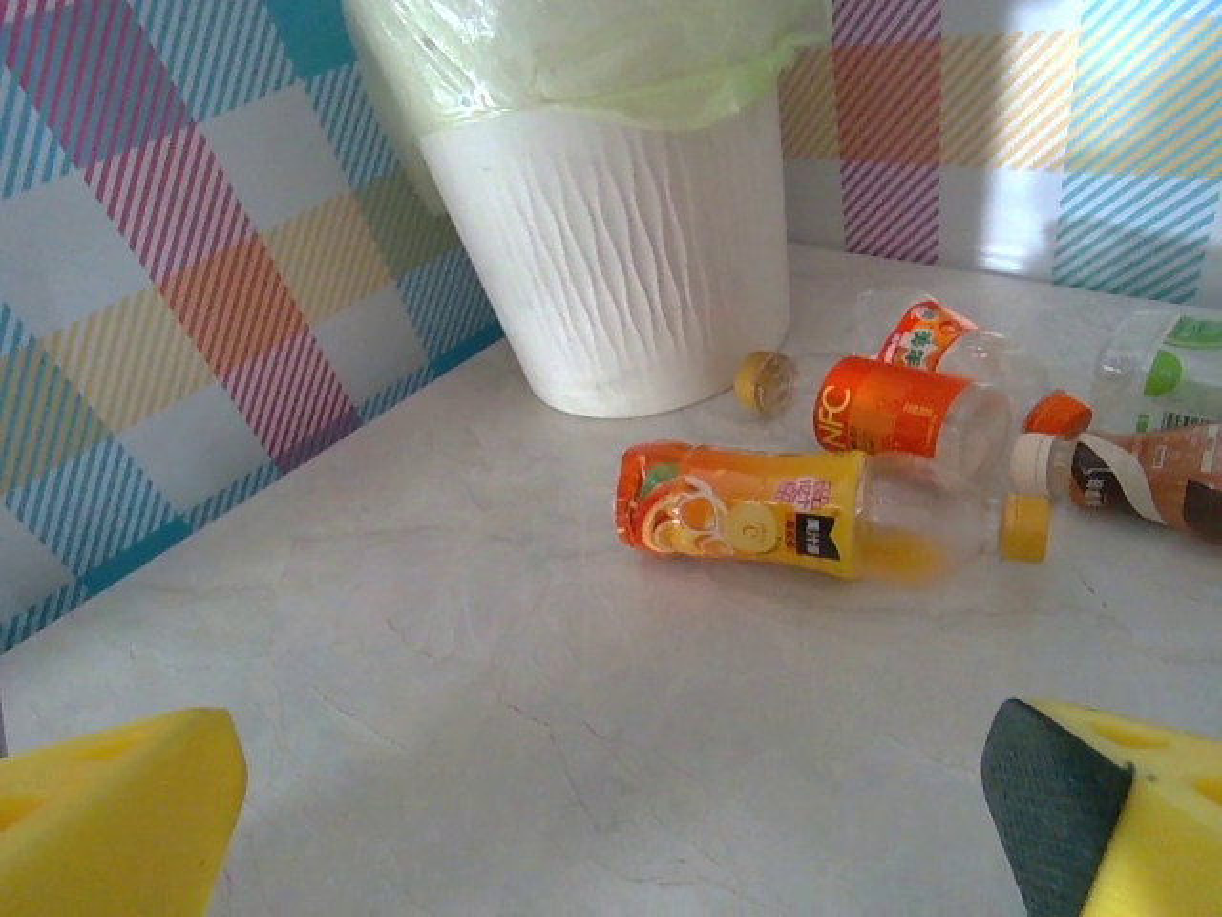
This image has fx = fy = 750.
**Question:** What width must the gripper clear to close on the loose cap in cm? Answer in a sentence.
**Answer:** A grasp on the loose cap requires a jaw opening of about 3.9 centimeters.

**Question:** Which is further off, the loose cap or the brown-label bottle at (x=1146, y=478)? Answer in a sentence.
**Answer:** Of the pair the loose cap and the brown-label bottle at (x=1146, y=478), the one farther out is the loose cap.

**Question:** Tell me how far it is between the loose cap at (x=764, y=377) and the brown-label bottle at (x=1146, y=478). In cm, please. Answer in a sentence.
**Answer:** The loose cap and the brown-label bottle at (x=1146, y=478) are 20.8 centimeters apart.

**Question:** Give an estimate of the distance between the orange bottle at (x=745, y=516) and the pale-green liner at (x=592, y=48). In cm, please. Answer in a sentence.
**Answer:** distance from the orange bottle at (x=745, y=516) to the pale-green liner is roughly 24.8 centimeters

**Question:** camera to the green-label bottle at (x=1169, y=373) distance pls
In cm, please. Answer in a sentence.
**Answer:** In camera coordinates, the green-label bottle at (x=1169, y=373) has a depth of 36.4 centimeters.

**Question:** Say the depth of the pale-green liner. In cm, please. Tell me briefly.
**Answer:** The pale-green liner is at a depth of 37.9 centimeters.

